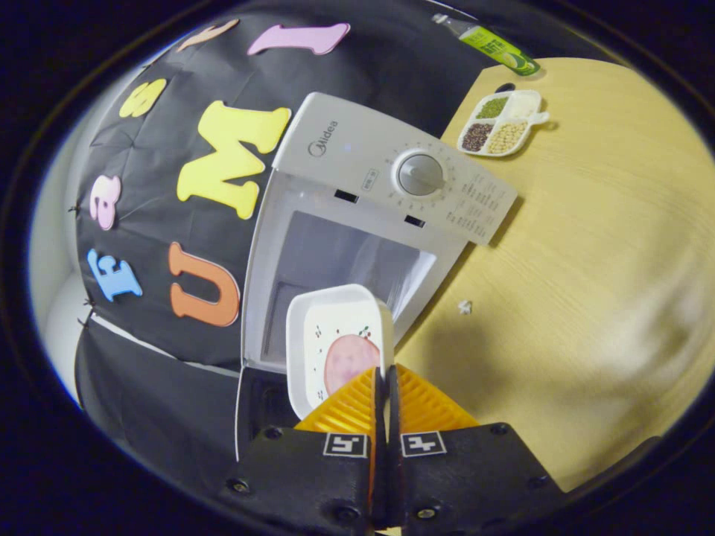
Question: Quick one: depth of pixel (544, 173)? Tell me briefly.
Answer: Looking through the camera, pixel (544, 173) is about 18.4 cm away.

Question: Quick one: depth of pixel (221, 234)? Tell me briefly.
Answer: Looking through the camera, pixel (221, 234) is about 64.1 cm away.

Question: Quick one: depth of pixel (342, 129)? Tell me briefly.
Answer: Looking through the camera, pixel (342, 129) is about 15.4 cm away.

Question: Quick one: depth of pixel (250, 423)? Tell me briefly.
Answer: Looking through the camera, pixel (250, 423) is about 24.4 cm away.

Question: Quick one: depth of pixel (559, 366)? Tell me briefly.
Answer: Looking through the camera, pixel (559, 366) is about 13.0 cm away.

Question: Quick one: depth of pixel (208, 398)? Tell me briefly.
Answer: Looking through the camera, pixel (208, 398) is about 58.1 cm away.

